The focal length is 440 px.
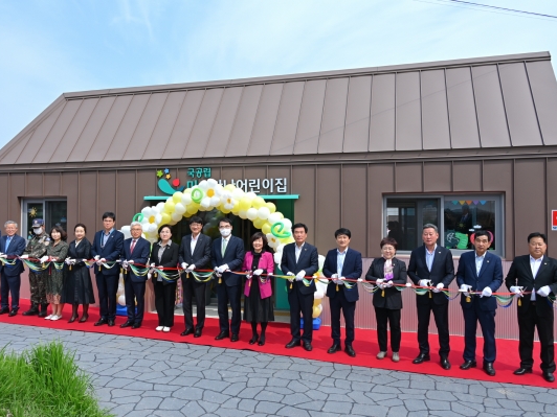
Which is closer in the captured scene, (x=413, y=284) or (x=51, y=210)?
(x=413, y=284)

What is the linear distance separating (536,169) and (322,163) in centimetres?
294

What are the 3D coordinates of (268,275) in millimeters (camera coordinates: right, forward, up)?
(-130, 5667, -864)

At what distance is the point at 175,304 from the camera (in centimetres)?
694

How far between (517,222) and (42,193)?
795 centimetres

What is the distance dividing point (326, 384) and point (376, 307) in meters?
1.19

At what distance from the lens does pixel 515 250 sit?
6151 millimetres

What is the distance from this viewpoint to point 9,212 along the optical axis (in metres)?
8.20

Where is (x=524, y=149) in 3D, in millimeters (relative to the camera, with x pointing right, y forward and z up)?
(3389, 6158, 810)

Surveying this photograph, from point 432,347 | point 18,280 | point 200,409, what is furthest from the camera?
point 18,280

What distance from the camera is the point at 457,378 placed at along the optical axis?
4.63 m

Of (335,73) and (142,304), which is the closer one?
(142,304)

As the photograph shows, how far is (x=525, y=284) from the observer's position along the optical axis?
4739mm

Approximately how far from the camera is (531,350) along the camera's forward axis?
15.7 ft

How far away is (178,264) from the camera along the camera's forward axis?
6.26 metres

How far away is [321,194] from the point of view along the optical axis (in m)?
6.84

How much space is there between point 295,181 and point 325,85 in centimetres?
221

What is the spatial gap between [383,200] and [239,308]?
8.90 ft

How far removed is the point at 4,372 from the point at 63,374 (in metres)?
0.42

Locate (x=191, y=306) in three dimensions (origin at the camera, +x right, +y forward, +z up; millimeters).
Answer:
(-1224, 6114, -1377)

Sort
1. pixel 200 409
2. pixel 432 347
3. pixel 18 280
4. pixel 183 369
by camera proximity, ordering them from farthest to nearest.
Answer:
pixel 18 280 > pixel 432 347 > pixel 183 369 > pixel 200 409

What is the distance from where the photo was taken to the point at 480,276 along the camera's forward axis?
15.9 feet
